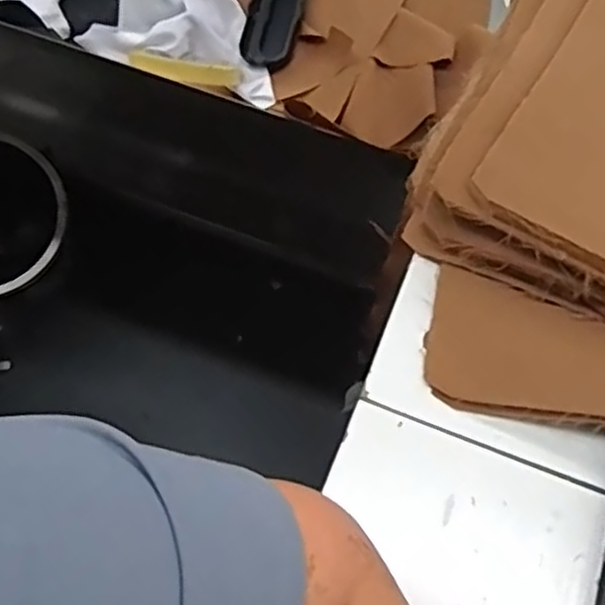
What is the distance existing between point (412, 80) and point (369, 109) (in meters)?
0.05

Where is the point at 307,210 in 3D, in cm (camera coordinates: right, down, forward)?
(1.0, -17.4, 131.8)

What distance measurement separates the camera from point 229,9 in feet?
2.30

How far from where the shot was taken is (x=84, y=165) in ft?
3.98

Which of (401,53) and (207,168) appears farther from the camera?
(207,168)

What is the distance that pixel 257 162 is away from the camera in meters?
1.28

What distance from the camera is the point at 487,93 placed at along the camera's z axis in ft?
1.40

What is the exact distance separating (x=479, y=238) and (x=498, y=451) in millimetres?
124

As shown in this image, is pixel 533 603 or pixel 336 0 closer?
pixel 533 603

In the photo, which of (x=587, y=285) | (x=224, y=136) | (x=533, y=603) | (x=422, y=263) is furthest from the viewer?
(x=224, y=136)

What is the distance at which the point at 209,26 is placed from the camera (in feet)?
2.31

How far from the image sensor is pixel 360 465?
15.28 inches

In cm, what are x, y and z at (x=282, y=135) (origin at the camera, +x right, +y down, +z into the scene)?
(-3.7, -30.5, 126.5)

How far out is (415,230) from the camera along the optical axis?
0.44 m

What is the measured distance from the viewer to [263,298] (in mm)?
1344

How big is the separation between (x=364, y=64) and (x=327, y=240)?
0.68m

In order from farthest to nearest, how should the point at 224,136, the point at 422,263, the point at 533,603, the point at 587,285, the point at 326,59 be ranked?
the point at 224,136 > the point at 326,59 > the point at 422,263 > the point at 587,285 > the point at 533,603

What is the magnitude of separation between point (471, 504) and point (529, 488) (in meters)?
0.03

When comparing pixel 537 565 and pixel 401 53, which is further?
pixel 401 53

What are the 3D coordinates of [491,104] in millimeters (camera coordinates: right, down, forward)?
(117, -122, 422)

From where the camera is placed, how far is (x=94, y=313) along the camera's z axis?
1276 mm

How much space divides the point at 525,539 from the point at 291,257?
3.290 feet

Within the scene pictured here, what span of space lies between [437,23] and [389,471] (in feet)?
1.61
